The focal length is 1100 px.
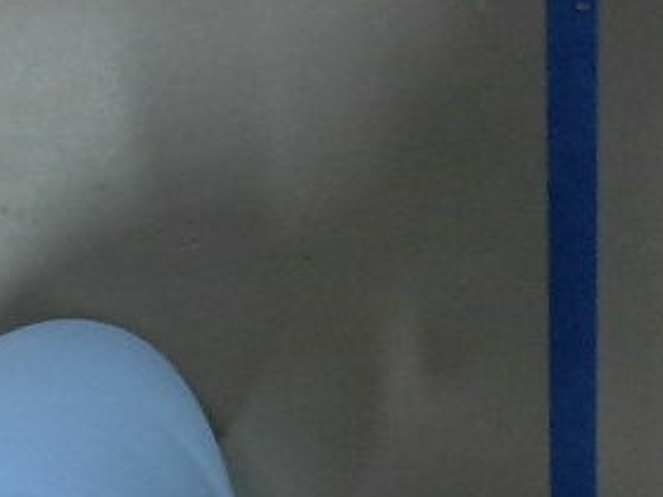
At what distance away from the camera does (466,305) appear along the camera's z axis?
0.776 feet

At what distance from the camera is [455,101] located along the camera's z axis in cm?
22.4

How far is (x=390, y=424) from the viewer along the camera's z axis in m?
0.243

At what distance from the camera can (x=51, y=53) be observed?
21.5 cm

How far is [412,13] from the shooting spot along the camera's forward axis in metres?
0.219

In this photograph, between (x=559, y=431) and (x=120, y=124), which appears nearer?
(x=120, y=124)

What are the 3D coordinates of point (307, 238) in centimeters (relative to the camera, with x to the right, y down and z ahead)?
(-0.5, -0.2, 23.0)

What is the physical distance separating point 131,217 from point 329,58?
0.052 meters

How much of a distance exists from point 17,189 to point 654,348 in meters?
0.137

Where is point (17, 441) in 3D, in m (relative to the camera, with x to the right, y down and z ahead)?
(-0.046, 0.028, 0.158)

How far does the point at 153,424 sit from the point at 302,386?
0.053 m

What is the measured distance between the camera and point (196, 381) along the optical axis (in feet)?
0.778

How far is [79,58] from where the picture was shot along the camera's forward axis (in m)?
0.216

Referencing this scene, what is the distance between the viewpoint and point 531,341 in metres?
0.240

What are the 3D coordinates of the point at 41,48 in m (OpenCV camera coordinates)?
(-0.058, -0.040, 0.215)

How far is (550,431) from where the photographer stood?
246mm

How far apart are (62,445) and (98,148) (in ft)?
0.259

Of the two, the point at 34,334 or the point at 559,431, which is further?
the point at 559,431

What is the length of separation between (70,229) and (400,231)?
0.225ft

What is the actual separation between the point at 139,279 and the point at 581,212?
0.301ft
